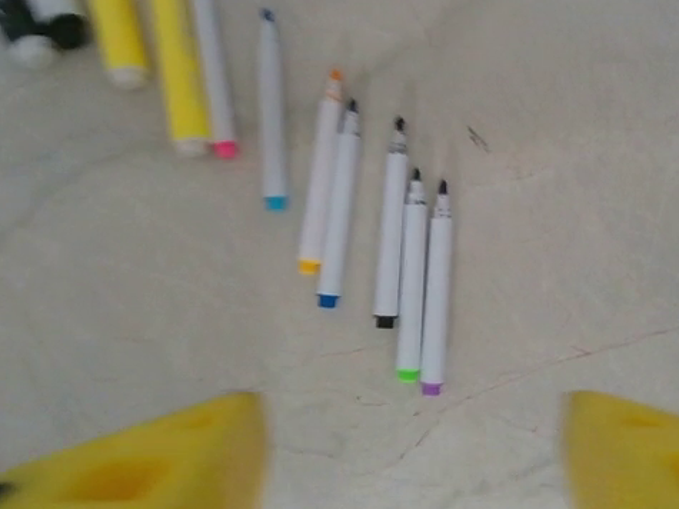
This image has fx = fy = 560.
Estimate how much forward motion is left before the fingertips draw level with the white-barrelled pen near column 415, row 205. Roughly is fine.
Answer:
15cm
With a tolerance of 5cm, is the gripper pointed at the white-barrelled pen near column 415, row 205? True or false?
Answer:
true
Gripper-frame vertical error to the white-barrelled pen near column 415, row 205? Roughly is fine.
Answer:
down: 3cm
